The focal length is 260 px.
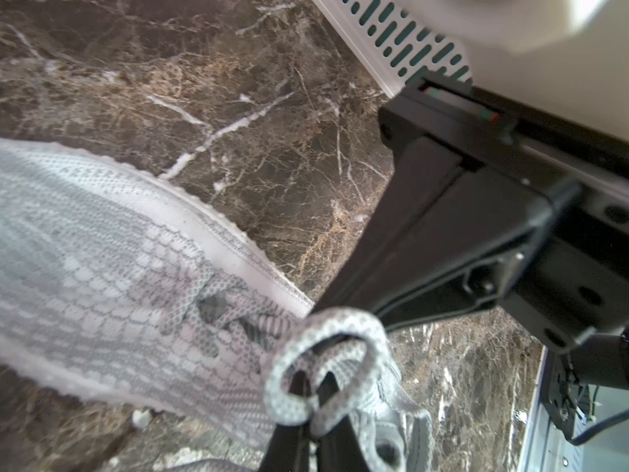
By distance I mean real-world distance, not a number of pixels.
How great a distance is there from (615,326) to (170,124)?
0.22 meters

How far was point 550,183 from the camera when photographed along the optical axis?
0.07 meters

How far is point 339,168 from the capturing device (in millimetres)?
235

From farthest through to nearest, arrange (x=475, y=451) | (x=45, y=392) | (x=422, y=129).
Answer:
(x=475, y=451) > (x=45, y=392) > (x=422, y=129)

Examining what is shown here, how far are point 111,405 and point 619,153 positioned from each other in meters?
0.21

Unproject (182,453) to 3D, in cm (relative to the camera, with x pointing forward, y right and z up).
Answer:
(13.6, -6.8, -10.5)

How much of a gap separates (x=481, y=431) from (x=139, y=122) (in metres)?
0.38

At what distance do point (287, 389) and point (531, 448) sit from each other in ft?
1.26

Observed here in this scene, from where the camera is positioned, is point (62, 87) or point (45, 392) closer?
point (45, 392)

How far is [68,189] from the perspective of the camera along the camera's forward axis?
0.12 metres

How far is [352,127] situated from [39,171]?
0.22 metres

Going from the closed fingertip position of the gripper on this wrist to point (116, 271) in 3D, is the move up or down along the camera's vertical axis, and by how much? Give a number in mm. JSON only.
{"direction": "up", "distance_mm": 35}

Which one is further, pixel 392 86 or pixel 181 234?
pixel 392 86

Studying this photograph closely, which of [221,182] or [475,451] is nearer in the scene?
[221,182]

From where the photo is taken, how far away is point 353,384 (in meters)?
0.08

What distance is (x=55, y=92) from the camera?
0.14m

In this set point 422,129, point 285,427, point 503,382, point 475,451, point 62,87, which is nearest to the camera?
point 285,427

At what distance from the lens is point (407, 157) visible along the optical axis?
9.3 cm

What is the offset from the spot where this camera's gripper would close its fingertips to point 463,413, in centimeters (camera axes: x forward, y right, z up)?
(16.1, 14.4, -11.1)

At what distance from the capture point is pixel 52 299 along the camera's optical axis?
0.354 ft

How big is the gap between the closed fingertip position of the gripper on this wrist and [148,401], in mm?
84

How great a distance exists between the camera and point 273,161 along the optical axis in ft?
0.66

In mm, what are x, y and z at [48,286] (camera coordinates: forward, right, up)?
(108, -109, -19)

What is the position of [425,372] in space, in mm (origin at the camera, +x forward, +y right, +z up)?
(241, 101, -116)

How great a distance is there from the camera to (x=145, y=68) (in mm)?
165

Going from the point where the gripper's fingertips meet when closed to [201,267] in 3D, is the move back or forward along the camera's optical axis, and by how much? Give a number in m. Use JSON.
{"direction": "forward", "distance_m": 0.032}

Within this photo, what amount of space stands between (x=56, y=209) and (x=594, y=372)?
57.1 cm
